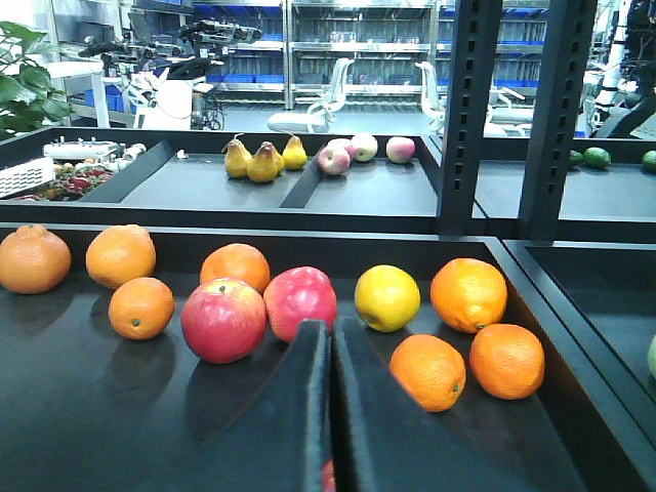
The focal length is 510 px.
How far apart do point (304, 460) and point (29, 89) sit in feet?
8.457

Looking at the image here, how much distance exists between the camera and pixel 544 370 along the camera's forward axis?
52.0cm

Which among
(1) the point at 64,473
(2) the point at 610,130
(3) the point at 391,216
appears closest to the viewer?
(1) the point at 64,473

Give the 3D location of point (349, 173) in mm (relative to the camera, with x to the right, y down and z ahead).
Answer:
(62, -155, 1340)

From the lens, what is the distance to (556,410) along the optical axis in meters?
0.495

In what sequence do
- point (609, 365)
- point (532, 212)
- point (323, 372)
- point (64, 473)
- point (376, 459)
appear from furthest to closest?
point (532, 212)
point (609, 365)
point (64, 473)
point (323, 372)
point (376, 459)

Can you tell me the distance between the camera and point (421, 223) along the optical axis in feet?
2.797

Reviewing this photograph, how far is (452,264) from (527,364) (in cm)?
17.4

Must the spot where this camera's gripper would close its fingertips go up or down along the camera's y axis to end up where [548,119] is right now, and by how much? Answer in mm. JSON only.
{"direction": "up", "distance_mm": 183}

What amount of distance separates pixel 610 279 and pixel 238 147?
876 mm

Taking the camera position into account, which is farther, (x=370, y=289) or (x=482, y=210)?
(x=482, y=210)

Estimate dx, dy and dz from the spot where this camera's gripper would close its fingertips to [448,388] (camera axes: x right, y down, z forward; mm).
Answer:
(115, 117, 362)

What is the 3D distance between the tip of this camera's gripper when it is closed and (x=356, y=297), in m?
0.525

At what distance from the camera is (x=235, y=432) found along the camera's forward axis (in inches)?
2.89

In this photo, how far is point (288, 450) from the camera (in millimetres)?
68

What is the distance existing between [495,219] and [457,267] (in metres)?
0.237

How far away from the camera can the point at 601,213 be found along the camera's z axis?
1.087 meters

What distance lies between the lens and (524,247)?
28.87 inches

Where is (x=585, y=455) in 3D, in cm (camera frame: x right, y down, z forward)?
(22.1, 18.9, 43.8)

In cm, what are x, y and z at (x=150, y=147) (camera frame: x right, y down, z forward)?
(-51.3, -25.1, 150.6)

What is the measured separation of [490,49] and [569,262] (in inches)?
12.72

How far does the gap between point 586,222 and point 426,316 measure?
34.0cm

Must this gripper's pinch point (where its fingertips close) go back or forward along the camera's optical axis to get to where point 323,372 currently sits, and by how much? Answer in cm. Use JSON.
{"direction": "back", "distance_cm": 2.5}

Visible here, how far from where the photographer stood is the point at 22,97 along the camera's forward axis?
211.5cm

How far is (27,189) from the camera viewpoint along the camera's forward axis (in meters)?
1.073
